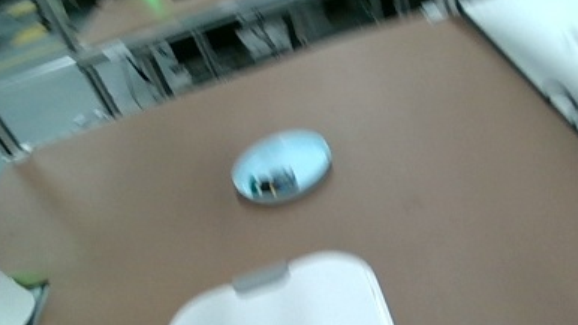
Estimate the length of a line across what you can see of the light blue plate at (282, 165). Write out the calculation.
Real size ≈ 18.3 cm
Opposite edges: (237, 190), (326, 145)
Size in the image = √((326 − 237)² + (190 − 145)²) = 100 px
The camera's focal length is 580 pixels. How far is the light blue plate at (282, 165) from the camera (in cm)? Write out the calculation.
Distance = focal length × real size / size in the image = 580 × 18.3 / 100 = 106.1 cm
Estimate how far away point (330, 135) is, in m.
1.121
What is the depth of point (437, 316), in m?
0.721
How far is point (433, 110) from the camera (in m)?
1.085
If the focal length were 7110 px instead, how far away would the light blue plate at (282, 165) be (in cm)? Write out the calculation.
Distance = focal length × real size / size in the image = 7110 × 18.3 / 100 = 1301.1 cm
